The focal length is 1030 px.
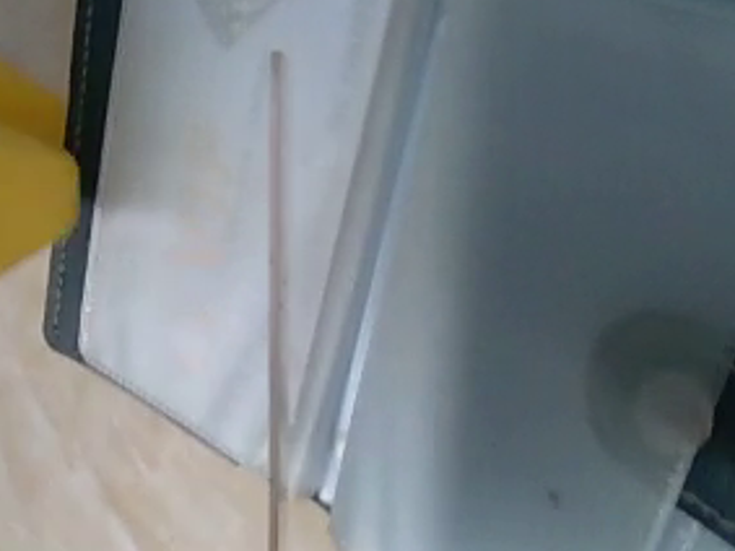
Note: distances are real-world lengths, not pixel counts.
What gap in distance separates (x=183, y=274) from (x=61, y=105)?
5.5 cm

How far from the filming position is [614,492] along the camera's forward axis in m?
0.128

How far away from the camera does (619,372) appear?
126 millimetres

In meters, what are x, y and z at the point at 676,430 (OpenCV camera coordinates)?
(0.035, 0.018, 0.121)

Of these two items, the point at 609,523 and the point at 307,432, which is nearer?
the point at 609,523

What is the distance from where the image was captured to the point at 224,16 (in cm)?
17.0

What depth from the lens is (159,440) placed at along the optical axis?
223mm

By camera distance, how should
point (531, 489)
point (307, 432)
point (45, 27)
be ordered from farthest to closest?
point (45, 27)
point (307, 432)
point (531, 489)

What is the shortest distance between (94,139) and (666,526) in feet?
0.413

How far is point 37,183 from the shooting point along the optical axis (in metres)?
0.178

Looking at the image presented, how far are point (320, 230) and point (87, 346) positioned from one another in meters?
0.072

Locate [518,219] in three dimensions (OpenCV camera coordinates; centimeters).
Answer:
(1.9, -0.7, 13.5)

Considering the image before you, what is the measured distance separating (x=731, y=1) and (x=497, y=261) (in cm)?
4.2

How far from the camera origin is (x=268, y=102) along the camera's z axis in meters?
0.166

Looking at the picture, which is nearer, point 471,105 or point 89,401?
point 471,105

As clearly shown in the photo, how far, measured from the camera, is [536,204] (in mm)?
133

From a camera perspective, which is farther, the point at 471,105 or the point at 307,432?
the point at 307,432

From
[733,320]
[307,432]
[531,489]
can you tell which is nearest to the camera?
[733,320]

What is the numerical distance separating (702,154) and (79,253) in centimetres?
12.8

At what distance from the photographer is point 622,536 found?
0.419 ft

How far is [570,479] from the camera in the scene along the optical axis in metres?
0.132

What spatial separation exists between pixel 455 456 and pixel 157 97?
0.278 feet

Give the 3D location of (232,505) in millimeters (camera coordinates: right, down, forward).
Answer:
(-28, 47, 206)
